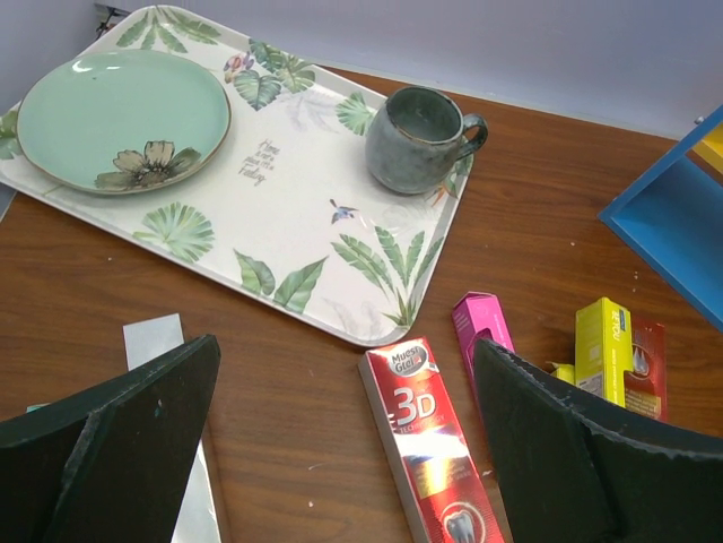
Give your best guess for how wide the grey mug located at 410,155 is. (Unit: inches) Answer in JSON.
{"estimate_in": 3.5}
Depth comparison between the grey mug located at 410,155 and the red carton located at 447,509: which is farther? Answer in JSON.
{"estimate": "grey mug"}
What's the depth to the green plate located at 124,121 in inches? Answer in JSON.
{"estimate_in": 17.8}
